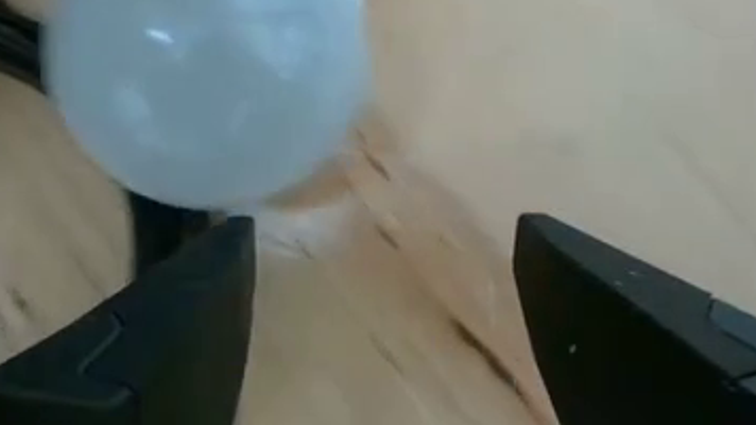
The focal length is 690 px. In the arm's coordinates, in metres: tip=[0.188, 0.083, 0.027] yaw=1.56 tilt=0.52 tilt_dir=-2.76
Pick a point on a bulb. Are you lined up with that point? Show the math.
Bulb: at (207, 56)
Where the gripper would land: (432, 236)
Offset right in the picture ≈ -0.030 m
Offset up in the picture ≈ 0.029 m
Picture right, in the arm's axes = (cos(yaw), sin(yaw)) = (cos(1.56), sin(1.56)) = (0.011, 1.000)
Picture up, in the arm's axes = (-sin(yaw), cos(yaw)) = (-1.000, 0.011)
Move = offset right × picture right + offset up × picture up = -0.030 × (0.011, 1.000) + 0.029 × (-1.000, 0.011) = (-0.029, -0.030) m
New position = tip + move = (0.188, 0.083) + (-0.029, -0.030) = (0.159, 0.053) m
Length of the move = √((-0.029)² + (-0.030)²) = 0.042 m
Lined up (within 0.02 m)? 0.042 ≥ 0.02, so no
